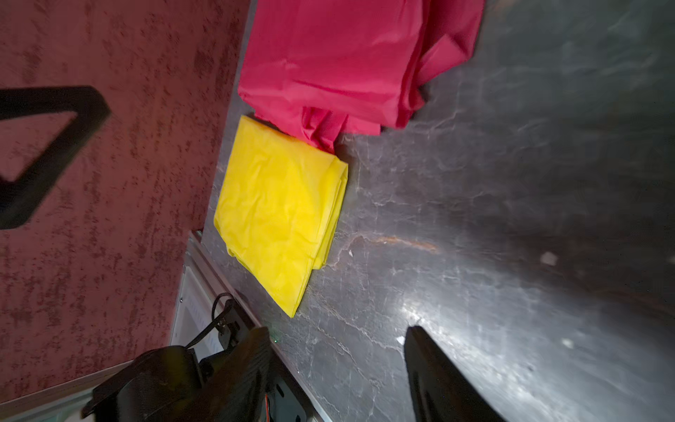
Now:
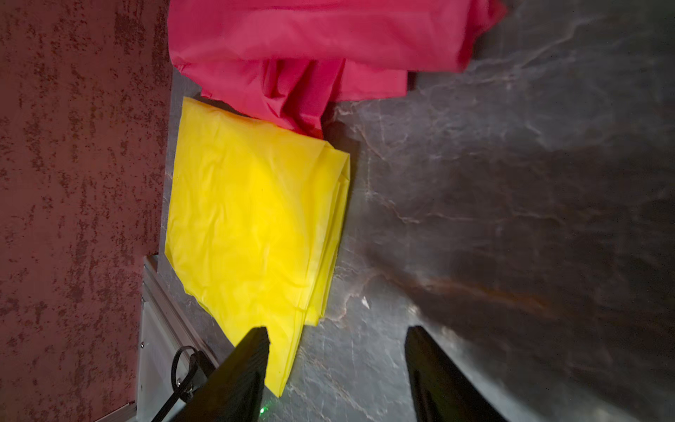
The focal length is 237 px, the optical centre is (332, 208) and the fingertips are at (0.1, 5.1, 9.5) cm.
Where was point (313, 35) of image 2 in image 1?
[331, 101]
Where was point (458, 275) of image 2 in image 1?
[399, 234]
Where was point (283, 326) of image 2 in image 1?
[298, 269]
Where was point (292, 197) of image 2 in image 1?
[312, 187]
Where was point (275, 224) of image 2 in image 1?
[300, 204]
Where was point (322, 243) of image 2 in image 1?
[328, 217]
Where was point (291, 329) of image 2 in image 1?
[304, 270]
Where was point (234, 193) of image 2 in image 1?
[274, 184]
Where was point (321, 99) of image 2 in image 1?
[334, 131]
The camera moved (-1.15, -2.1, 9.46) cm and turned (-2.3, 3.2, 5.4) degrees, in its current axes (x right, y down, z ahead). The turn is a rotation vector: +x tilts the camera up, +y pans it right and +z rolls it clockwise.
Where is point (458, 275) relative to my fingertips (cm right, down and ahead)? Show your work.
Match in image 1: (399, 234)
Lens distortion: small
With the camera's turn undone = (399, 234) rotated by (2.3, -3.2, -5.4) degrees = (386, 218)
Shift in x = 386 - 458 = -72 px
Pixels from centre = 386 - 332 = 54 px
Depth = (focal length · move right - pixels from centre · move ahead) / shift = (237 · (-1.15) - 54 · 9.46) / (-72) = (-272.55 - 510.84) / (-72) = -783.39 / (-72) = 10.9 cm
Right of the camera ≈ 5.8 cm
Down from the camera ≈ 2.9 cm
Offset = (right, down, depth) - fingertips = (5.8, 2.9, 10.9) - (0.1, 5.1, 9.5) = (5.7, -2.2, 1.4) cm
Would the fingertips close on that exact spot? no
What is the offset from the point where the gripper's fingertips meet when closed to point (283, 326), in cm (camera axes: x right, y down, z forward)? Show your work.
Match in image 1: (298, 269)
Lens distortion: small
With the camera's turn undone = (298, 269) rotated by (2.3, -3.2, -5.4) degrees = (290, 263)
Shift in y = 263 - 326 = -63 px
Pixels from centre = 263 - 208 = 55 px
Depth = (focal length · move down - pixels from centre · move ahead) / shift = (237 · (-2.1) - 55 · 9.46) / (-63) = (-497.7 - 520.3) / (-63) = -1018 / (-63) = 16.2 cm
Right of the camera ≈ -3.4 cm
Down from the camera ≈ 7.6 cm
Offset = (right, down, depth) - fingertips = (-3.4, 7.6, 16.2) - (0.1, 5.1, 9.5) = (-3.5, 2.5, 6.7) cm
Would the fingertips close on that exact spot? no
